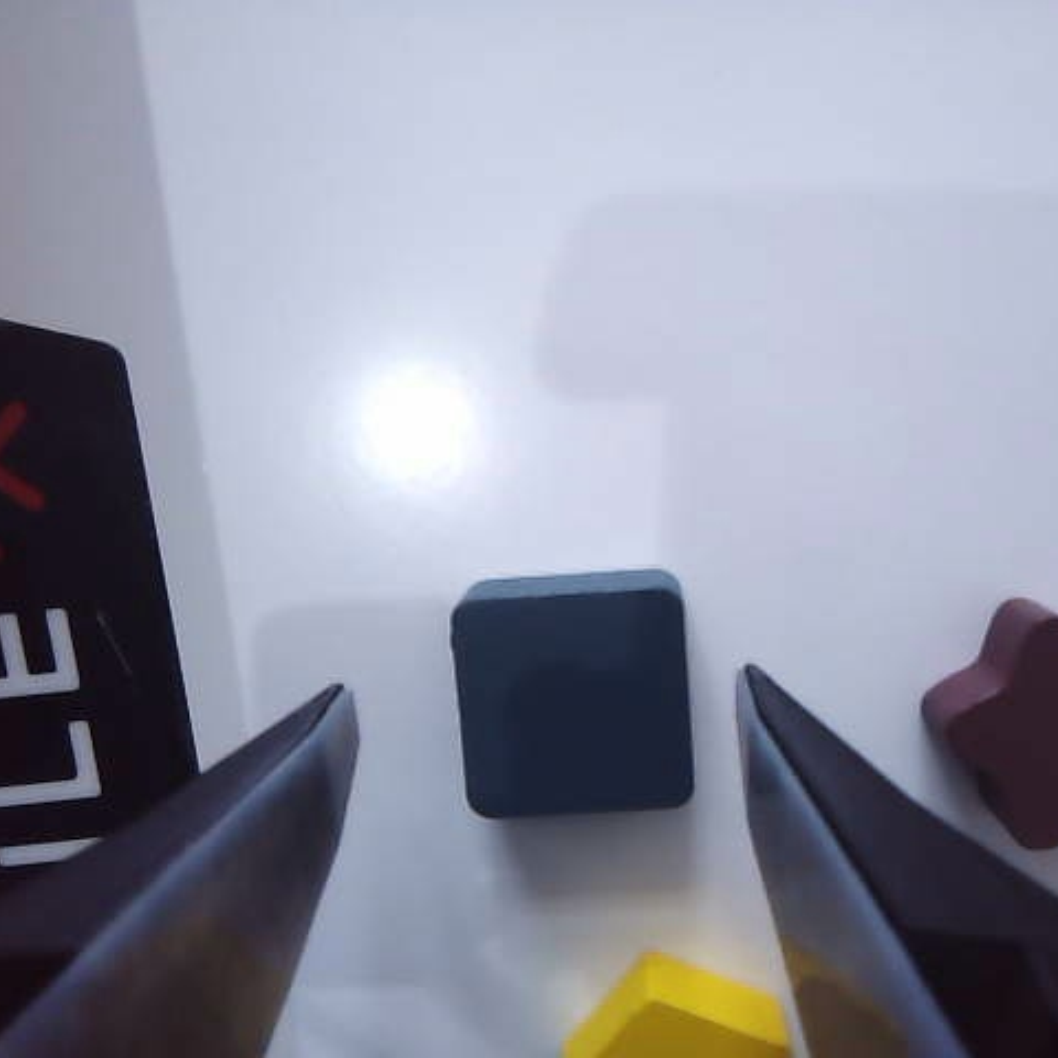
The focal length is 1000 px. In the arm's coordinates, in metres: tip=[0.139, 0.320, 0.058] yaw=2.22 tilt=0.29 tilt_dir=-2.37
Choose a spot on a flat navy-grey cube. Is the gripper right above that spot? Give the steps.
Flat navy-grey cube: pixel (571, 695)
Where the gripper would land: (543, 704)
Gap right in the picture ≈ 0.004 m
Gap up in the picture ≈ 0.002 m
Picture right, in the arm's axes = (cos(yaw), sin(yaw)) = (cos(2.22), sin(2.22)) = (-0.605, 0.797)
Picture up, in the arm's axes = (-sin(yaw), cos(yaw)) = (-0.797, -0.605)
Move = gap right × picture right + gap up × picture up = 0.004 × (-0.605, 0.797) + 0.002 × (-0.797, -0.605) = (-0.004, 0.002) m
Target = tip + move = (0.139, 0.320) + (-0.004, 0.002) = (0.135, 0.322) m
Distance to move = √((-0.004)² + 0.002²) = 0.004 m
Lined up (within 0.02 m)? 0.004 < 0.02, so yes
